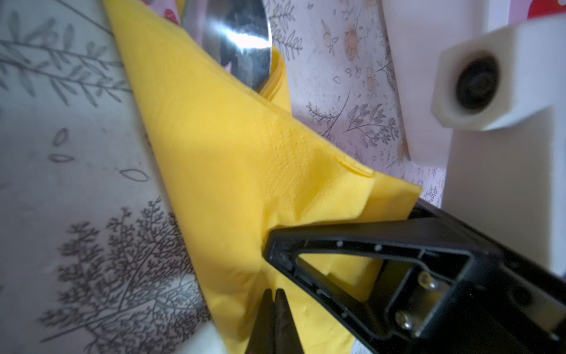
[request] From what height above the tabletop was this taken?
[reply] 8.3 cm
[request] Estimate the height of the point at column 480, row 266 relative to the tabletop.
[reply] 8.1 cm
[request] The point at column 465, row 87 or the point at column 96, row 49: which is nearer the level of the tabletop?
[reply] The point at column 96, row 49
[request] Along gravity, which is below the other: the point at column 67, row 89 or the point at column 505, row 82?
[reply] The point at column 67, row 89
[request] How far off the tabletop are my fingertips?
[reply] 1.8 cm
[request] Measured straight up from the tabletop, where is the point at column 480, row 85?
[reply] 7.3 cm
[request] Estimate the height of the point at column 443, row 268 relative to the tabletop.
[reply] 7.1 cm
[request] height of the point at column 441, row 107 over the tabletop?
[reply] 6.1 cm
